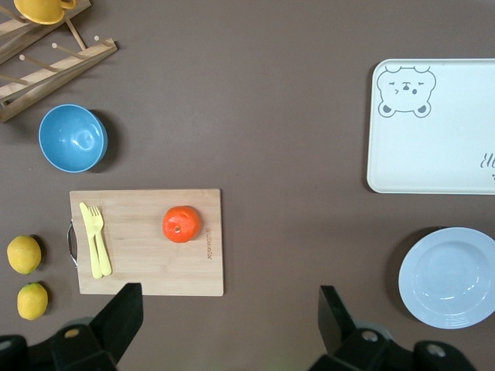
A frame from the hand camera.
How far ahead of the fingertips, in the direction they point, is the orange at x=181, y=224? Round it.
42 cm

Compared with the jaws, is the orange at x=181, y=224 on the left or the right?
left

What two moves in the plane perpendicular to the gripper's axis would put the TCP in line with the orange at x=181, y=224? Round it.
left: 13 cm and down: 5 cm

